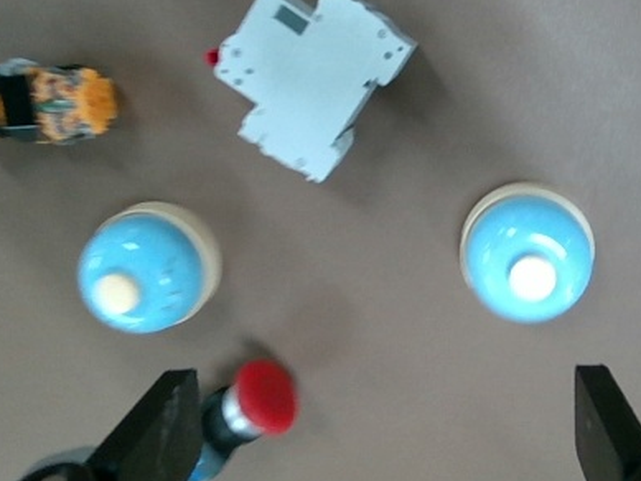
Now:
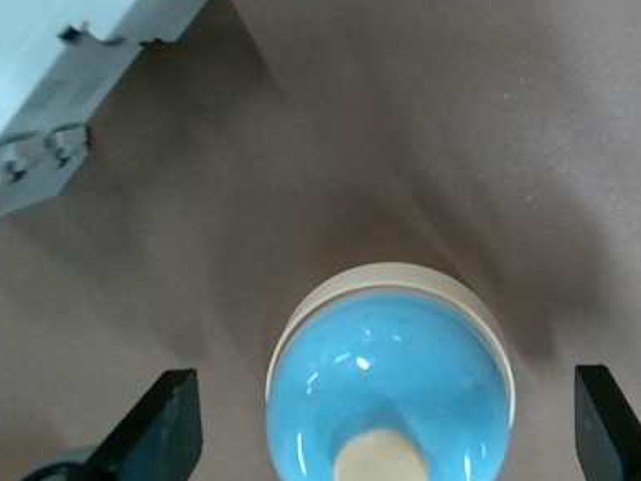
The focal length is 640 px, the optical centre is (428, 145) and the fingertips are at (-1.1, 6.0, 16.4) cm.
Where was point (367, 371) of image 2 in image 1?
[521, 232]
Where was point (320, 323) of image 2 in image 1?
[492, 214]
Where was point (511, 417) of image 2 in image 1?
[593, 256]
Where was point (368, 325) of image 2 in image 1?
[518, 213]
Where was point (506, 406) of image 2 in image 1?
[590, 250]
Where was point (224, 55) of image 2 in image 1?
[418, 80]
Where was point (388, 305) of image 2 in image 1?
[526, 204]
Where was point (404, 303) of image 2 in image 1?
[534, 202]
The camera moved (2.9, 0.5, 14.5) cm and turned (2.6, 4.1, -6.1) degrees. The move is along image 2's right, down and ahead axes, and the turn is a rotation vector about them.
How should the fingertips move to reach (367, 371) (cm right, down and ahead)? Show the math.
Match in image 1: (521, 232)
Lens distortion: small
With the camera's turn undone = (521, 232) rotated by (-2.6, -4.1, 6.1) degrees = (464, 268)
Shift in y = 268 − 371 = -103 px
Pixels from centre = 268 − 145 = 123 px
Depth = (focal length × move down − pixels from centre × move ahead) ÷ shift = (640 × 0.5 − 123 × 14.5) ÷ (-103) = (320 − 1783.5) ÷ (-103) = -1463.5 ÷ (-103) = 14.2 cm
Right of the camera = (x − centre x) × depth ÷ focal length = (367 − 428) × 14.2 ÷ 640 = -1.4 cm
Down from the camera = (y − centre y) × depth ÷ focal length = (371 − 145) × 14.2 ÷ 640 = 5.0 cm
Offset = (right, down, depth) − fingertips = (-1.4, 5.0, 14.2) − (-1.1, 6.0, 16.4) = (-0.3, -1.0, -2.2) cm
If I closed now, would that point be between the fingertips? maybe
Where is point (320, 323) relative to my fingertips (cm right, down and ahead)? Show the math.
Match in image 1: (492, 214)
Lens distortion: small
With the camera's turn undone = (492, 214) rotated by (-2.6, -4.1, 6.1) degrees = (437, 247)
Shift in x = 437 − 320 = 117 px
Pixels from centre = 437 − 428 = 9 px
Depth = (focal length × move right − pixels from centre × move ahead) ÷ shift = (640 × 2.9 − 9 × 14.5) ÷ 117 = (1856 − 130.5) ÷ 117 = 1725.5 ÷ 117 = 14.7 cm
Right of the camera = (x − centre x) × depth ÷ focal length = (320 − 428) × 14.7 ÷ 640 = -2.5 cm
Down from the camera = (y − centre y) × depth ÷ focal length = (323 − 145) × 14.7 ÷ 640 = 4.1 cm
Offset = (right, down, depth) − fingertips = (-2.5, 4.1, 14.7) − (-1.1, 6.0, 16.4) = (-1.4, -1.9, -1.7) cm
If I closed now, would that point be between the fingertips? no
